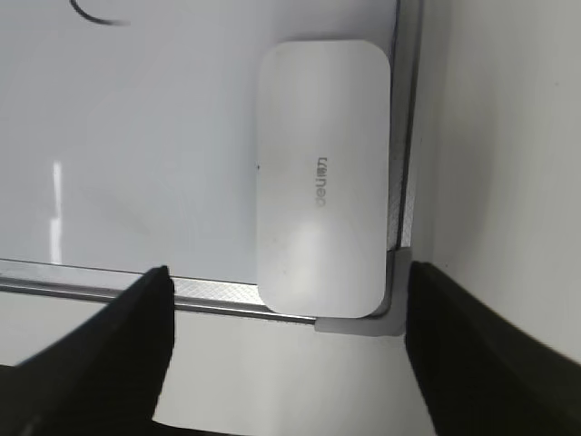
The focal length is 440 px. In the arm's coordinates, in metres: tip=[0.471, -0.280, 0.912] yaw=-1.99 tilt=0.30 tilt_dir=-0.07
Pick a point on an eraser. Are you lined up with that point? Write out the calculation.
Eraser: at (318, 173)
Where the gripper would land: (305, 221)
Gap right in the image ≈ 0.006 m
Gap up in the image ≈ 0.023 m
Image right, in the arm's axes = (cos(yaw), sin(yaw)) = (cos(-1.99), sin(-1.99)) = (-0.407, -0.913)
Image up, in the arm's axes = (-sin(yaw), cos(yaw)) = (0.913, -0.407)
Move = gap right × image right + gap up × image up = 0.006 × (-0.407, -0.913) + 0.023 × (0.913, -0.407) = (0.019, -0.015) m
New position = tip + move = (0.471, -0.280) + (0.019, -0.015) = (0.490, -0.295) m
Distance to move = √(0.019² + (-0.015)²) = 0.024 m
Lined up (within 0.02 m)? 0.024 ≥ 0.02, so no
